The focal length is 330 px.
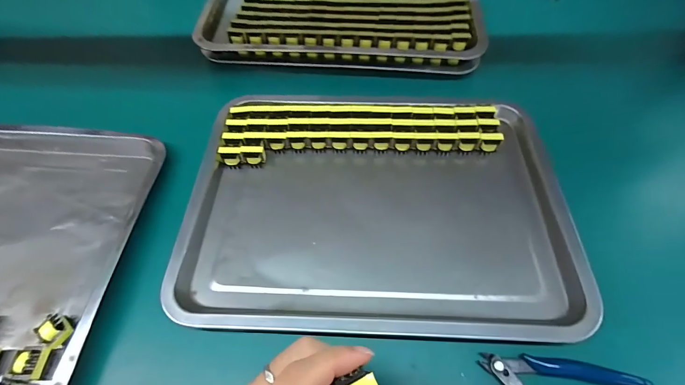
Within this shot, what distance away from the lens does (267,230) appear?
0.35m

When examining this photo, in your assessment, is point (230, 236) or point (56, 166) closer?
point (230, 236)

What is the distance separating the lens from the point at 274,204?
365mm

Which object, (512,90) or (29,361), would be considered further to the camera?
(512,90)

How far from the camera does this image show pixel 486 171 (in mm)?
382

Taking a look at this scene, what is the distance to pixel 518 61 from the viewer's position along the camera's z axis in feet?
2.05

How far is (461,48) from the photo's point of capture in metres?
0.44

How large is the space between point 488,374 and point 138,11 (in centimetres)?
106.1

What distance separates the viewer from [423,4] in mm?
478

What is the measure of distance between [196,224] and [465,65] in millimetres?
404

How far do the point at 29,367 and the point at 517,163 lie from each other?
0.50m

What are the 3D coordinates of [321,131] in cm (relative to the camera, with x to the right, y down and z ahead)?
(-2.4, -7.1, 39.1)

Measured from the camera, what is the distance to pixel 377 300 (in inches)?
11.90

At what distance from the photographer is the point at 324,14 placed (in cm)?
46.9

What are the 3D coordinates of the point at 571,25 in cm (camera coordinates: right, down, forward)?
(39.3, -28.6, 57.1)

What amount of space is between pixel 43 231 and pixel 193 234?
16.6 cm

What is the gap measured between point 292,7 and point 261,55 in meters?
0.08

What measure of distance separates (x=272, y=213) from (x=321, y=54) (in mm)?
245

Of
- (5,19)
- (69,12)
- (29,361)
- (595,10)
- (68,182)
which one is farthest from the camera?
(69,12)

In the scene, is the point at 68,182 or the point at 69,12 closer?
the point at 68,182

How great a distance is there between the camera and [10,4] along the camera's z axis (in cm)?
64.1

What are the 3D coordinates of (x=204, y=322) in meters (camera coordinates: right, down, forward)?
(-0.119, 0.112, 0.287)

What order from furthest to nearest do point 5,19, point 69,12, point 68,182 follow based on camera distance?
point 69,12, point 5,19, point 68,182
